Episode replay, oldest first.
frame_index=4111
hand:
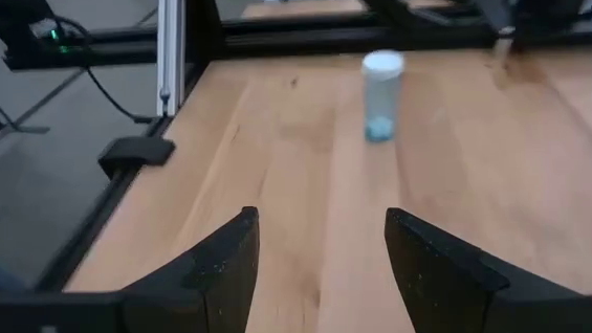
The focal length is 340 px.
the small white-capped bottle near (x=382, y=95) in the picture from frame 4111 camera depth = 23.1 cm
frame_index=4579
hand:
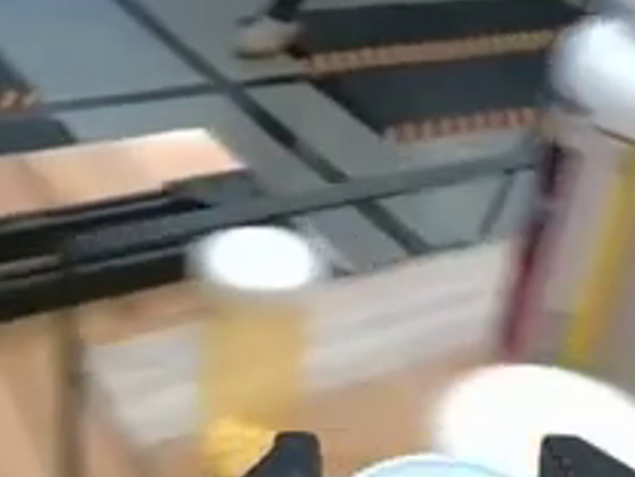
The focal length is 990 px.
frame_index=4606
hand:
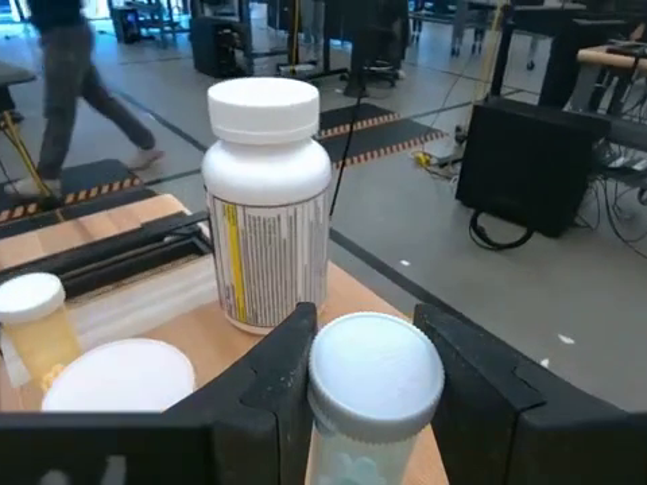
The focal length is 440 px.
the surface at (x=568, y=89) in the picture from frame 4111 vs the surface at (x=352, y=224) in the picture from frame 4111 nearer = the surface at (x=352, y=224) in the picture from frame 4111
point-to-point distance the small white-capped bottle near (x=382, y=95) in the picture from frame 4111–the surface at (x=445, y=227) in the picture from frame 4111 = 9.4 cm
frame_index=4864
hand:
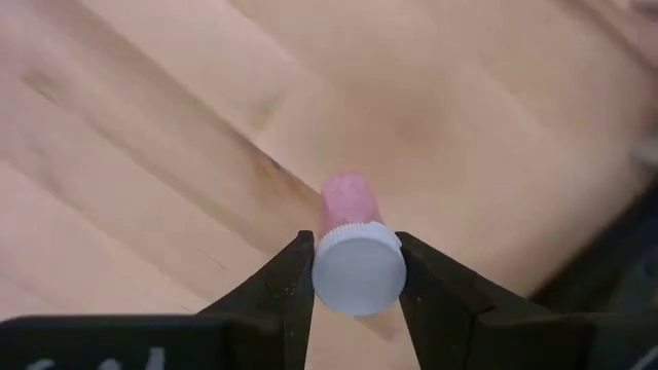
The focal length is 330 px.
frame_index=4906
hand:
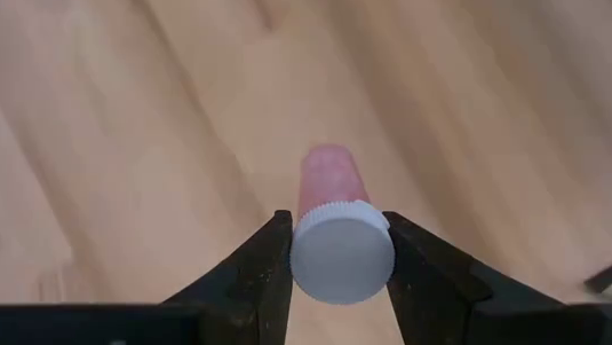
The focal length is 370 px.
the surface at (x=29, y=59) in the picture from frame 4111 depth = 42.5 cm
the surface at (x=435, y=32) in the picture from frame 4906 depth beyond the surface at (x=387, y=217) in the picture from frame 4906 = 17.6 cm
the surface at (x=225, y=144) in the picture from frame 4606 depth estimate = 21.3 cm
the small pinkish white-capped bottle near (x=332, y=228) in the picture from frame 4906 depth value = 8.5 cm
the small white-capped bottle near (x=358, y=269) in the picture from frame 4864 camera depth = 8.5 cm
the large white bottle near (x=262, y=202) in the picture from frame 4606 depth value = 20.8 cm
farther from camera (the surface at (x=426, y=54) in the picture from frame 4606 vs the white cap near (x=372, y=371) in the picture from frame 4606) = the surface at (x=426, y=54) in the picture from frame 4606
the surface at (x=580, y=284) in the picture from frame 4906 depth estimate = 27.7 cm
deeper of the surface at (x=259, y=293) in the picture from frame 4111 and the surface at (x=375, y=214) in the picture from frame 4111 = the surface at (x=375, y=214) in the picture from frame 4111
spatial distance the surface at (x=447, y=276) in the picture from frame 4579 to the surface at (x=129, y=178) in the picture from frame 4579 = 37.4 cm
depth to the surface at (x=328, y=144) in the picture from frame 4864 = 16.5 cm
